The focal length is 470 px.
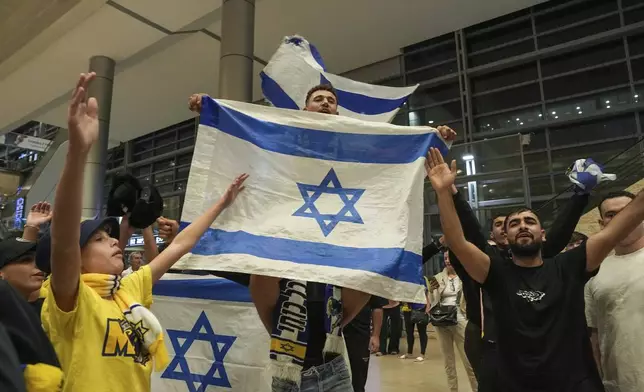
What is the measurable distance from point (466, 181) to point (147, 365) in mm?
6686

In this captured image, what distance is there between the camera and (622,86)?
8.00 meters

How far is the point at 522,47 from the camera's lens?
8844 millimetres

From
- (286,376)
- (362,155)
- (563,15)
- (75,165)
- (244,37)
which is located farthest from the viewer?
(563,15)

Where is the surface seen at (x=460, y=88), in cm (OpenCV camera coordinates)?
(271, -210, 925)

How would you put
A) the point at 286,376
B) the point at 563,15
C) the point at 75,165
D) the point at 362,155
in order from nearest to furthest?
the point at 75,165, the point at 286,376, the point at 362,155, the point at 563,15

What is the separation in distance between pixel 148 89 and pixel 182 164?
13.8ft

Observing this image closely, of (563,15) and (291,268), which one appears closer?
(291,268)

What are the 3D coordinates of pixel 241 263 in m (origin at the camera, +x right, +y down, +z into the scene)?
(-0.32, 0.27, 1.86)

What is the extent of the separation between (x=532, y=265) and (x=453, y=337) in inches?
119

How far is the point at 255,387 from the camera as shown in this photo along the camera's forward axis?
244cm

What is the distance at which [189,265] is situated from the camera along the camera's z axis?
1.91 meters

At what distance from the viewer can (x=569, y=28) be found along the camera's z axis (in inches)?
330

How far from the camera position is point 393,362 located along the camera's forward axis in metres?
6.99

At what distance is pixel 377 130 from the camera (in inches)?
86.8

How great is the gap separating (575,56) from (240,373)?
27.9ft

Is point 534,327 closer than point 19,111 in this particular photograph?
Yes

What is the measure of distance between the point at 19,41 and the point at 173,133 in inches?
248

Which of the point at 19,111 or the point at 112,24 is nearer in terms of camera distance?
the point at 112,24

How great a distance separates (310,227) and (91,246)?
83cm

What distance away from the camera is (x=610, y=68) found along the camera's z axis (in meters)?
8.17

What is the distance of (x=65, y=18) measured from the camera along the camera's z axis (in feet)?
21.2

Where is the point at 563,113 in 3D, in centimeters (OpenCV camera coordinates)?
(433, -148, 847)
